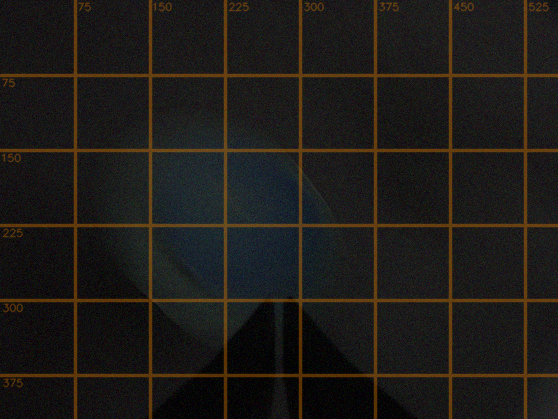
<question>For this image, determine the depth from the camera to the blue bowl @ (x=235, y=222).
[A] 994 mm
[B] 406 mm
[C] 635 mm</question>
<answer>B</answer>
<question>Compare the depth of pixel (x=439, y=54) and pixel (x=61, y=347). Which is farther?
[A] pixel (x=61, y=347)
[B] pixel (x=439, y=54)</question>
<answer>B</answer>
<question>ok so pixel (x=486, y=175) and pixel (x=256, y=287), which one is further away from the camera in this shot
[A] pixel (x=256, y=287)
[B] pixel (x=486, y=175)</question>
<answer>B</answer>
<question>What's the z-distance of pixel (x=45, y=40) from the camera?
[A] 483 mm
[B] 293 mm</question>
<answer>A</answer>
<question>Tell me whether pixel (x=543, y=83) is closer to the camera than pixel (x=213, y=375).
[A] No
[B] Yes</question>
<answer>A</answer>
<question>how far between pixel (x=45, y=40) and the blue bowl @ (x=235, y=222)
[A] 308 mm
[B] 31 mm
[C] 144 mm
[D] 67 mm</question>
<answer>A</answer>
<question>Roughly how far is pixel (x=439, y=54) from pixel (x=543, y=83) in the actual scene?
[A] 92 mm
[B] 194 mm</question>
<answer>B</answer>
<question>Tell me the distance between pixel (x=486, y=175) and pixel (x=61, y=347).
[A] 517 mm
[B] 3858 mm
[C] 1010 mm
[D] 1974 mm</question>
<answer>A</answer>
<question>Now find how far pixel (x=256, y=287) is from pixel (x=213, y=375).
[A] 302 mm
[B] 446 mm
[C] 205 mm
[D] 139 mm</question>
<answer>A</answer>
